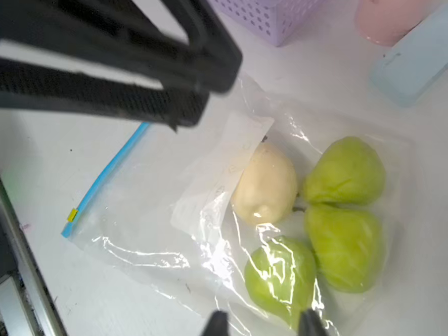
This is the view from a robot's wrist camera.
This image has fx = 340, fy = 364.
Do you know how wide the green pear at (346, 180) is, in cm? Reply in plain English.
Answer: A gripper closing on the green pear at (346, 180) needs an opening of about 7.5 cm.
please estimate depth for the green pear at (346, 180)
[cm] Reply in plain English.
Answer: Seen from the camera, the green pear at (346, 180) lies at a depth of 33.7 cm.
